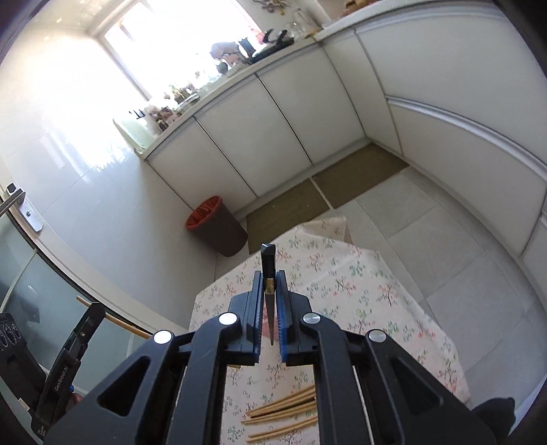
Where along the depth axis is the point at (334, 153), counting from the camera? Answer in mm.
1222 millimeters

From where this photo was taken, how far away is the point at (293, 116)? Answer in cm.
104.9 centimeters

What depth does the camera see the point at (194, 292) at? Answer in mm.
962 millimeters

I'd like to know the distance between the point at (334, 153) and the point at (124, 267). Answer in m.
1.273 meters

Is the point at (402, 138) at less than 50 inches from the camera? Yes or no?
Yes

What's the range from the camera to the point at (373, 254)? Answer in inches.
18.6 inches

